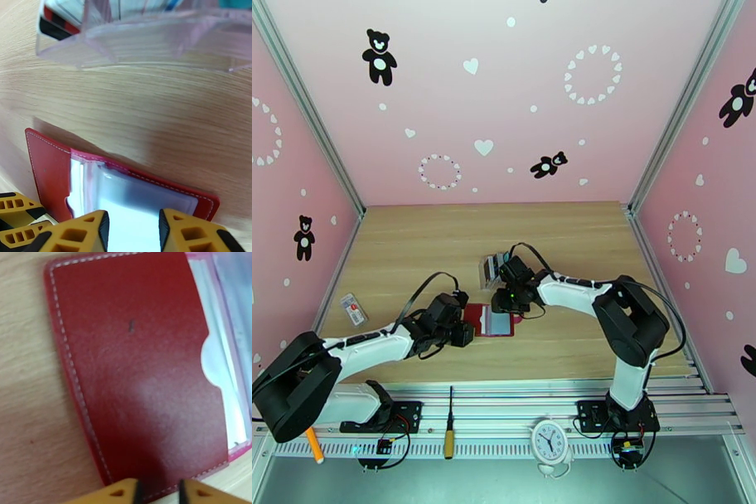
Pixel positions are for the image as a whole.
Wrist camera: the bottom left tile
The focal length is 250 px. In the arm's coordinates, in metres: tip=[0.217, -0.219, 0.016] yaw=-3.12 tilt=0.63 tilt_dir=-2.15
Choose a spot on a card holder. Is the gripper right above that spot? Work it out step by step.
Card holder: at (137, 377)
Spot straight below the gripper: (156, 482)
Error right in the image ≈ -0.009 m
Error up in the image ≈ 0.044 m
Image right, in the arm's axes = (cos(yaw), sin(yaw)) = (cos(-3.12), sin(-3.12)) = (-1.000, -0.022)
Image up, in the arm's axes = (-sin(yaw), cos(yaw)) = (0.022, -1.000)
Move = error right * image right + error up * image up = -0.009 * (-1.000, -0.022) + 0.044 * (0.022, -1.000) = (0.010, -0.044) m
Target = tip + move = (0.217, -0.219) + (0.010, -0.044) = (0.227, -0.263) m
Length of the move = sqrt(0.010^2 + (-0.044)^2) = 0.045 m
Lined up (within 0.02 m)? 0.045 >= 0.02, so no
